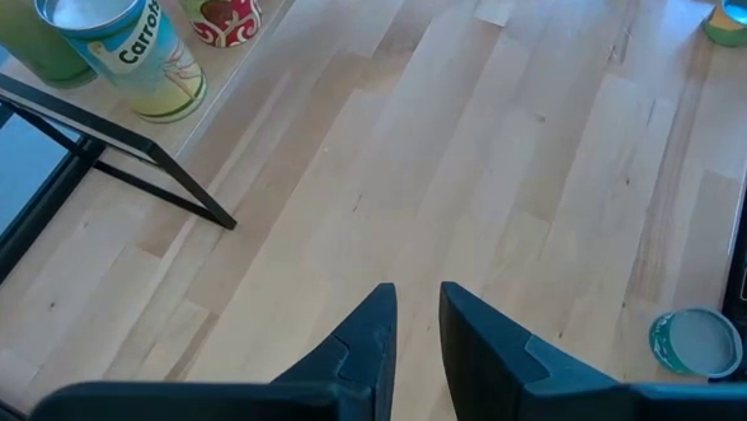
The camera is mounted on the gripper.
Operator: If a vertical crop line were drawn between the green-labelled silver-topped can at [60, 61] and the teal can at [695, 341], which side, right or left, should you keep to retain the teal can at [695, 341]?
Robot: right
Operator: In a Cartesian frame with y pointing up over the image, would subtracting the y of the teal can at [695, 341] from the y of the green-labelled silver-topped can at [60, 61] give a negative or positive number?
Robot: positive
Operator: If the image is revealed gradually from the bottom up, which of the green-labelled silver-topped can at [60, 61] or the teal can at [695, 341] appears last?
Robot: the green-labelled silver-topped can
